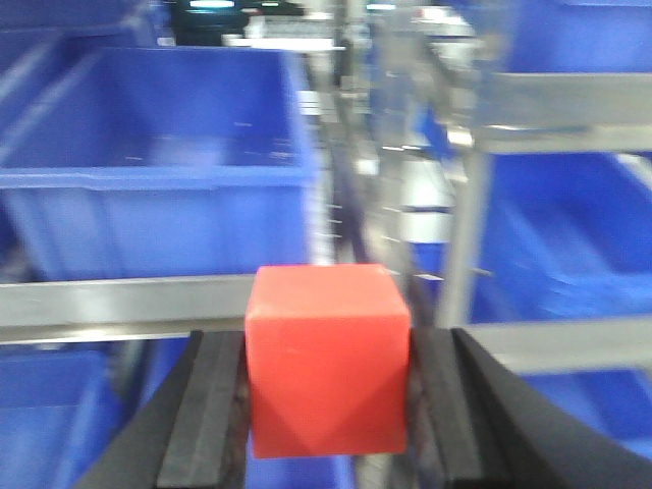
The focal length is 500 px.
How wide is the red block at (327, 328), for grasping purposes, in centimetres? Around 3.3 centimetres.
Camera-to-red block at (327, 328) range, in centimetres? Around 10.2 centimetres.
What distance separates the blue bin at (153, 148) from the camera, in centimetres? Around 93.4 centimetres.
